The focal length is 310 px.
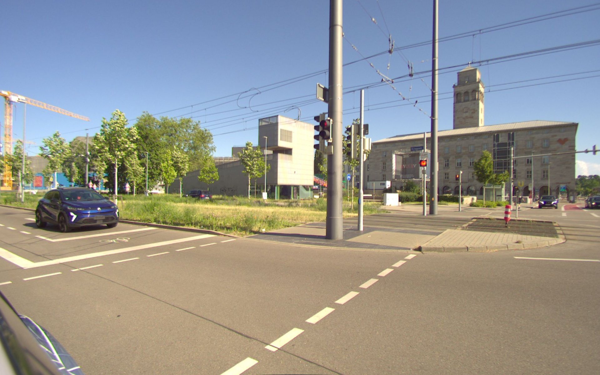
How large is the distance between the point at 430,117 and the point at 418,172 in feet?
114

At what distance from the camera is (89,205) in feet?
36.8

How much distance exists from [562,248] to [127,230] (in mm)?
13083

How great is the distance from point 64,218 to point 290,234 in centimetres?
813

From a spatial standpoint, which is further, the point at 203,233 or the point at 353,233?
the point at 203,233

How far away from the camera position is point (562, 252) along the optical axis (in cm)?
670

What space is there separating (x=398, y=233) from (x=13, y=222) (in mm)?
17374

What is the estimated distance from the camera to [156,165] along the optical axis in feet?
232

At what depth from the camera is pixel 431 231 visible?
9676 mm

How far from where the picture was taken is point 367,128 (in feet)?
33.3

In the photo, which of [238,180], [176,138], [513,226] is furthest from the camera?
[176,138]

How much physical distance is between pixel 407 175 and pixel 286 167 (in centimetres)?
2042

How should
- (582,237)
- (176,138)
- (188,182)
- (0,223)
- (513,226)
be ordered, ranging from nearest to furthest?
(582,237), (513,226), (0,223), (188,182), (176,138)

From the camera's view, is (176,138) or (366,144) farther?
(176,138)

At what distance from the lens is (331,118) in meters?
8.57

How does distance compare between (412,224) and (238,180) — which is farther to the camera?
(238,180)

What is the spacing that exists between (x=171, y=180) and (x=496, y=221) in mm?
57357

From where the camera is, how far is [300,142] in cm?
5405

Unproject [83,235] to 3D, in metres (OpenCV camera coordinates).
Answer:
(-7.13, 1.61, 10.52)

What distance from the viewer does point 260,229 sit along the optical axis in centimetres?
1068

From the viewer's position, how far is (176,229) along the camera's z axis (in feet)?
36.8

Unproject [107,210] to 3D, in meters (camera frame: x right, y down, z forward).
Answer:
(-6.98, 0.87, 11.55)

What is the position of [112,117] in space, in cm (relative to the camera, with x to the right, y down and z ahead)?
(-1080, -396, 1845)
